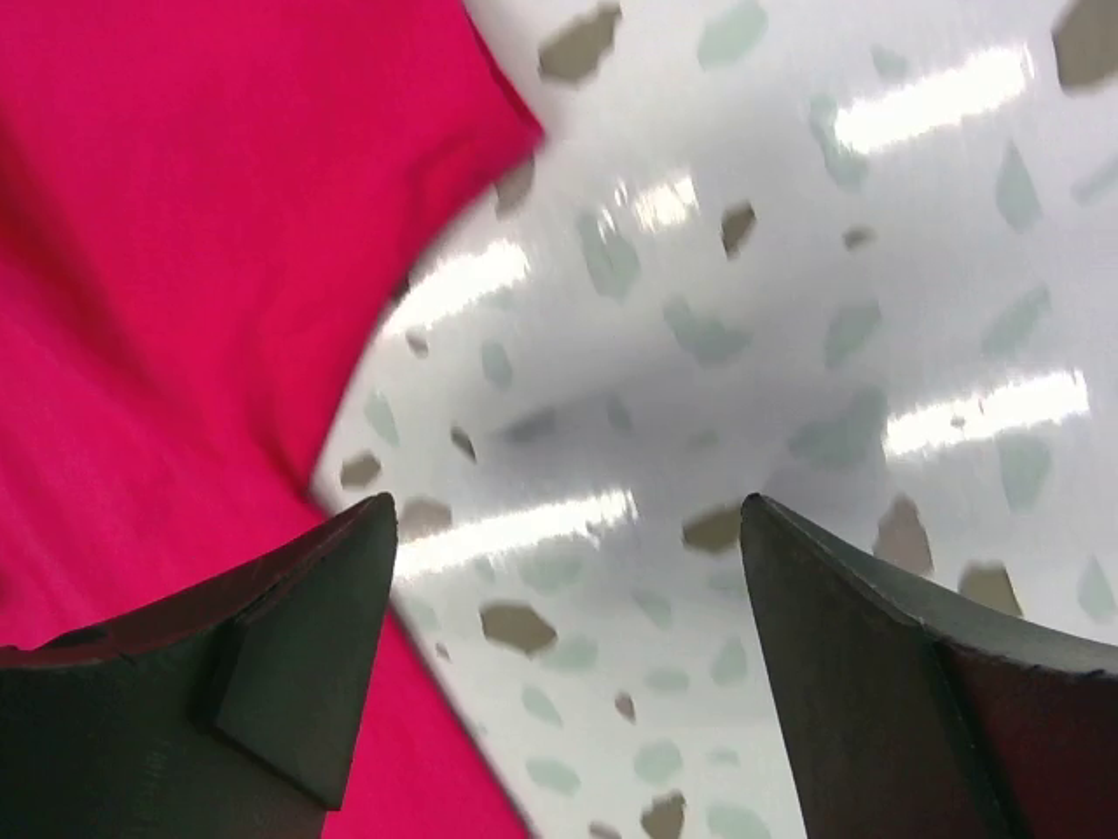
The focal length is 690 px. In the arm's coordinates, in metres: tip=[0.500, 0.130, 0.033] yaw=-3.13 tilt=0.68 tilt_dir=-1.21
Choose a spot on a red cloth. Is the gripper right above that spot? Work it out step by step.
Red cloth: pixel (227, 173)
Where the gripper would land: (585, 489)
Offset right in the picture ≈ -0.085 m
Offset up in the picture ≈ 0.074 m
Picture right, in the arm's axes = (cos(yaw), sin(yaw)) = (cos(-3.13), sin(-3.13)) = (-1.000, -0.012)
Picture up, in the arm's axes = (-sin(yaw), cos(yaw)) = (0.012, -1.000)
Move = offset right × picture right + offset up × picture up = -0.085 × (-1.000, -0.012) + 0.074 × (0.012, -1.000) = (0.086, -0.073) m
Target = tip + move = (0.500, 0.130) + (0.086, -0.073) = (0.586, 0.057) m
Distance to move = √(0.086² + (-0.073)²) = 0.113 m
Lined up (within 0.02 m)? 0.113 ≥ 0.02, so no
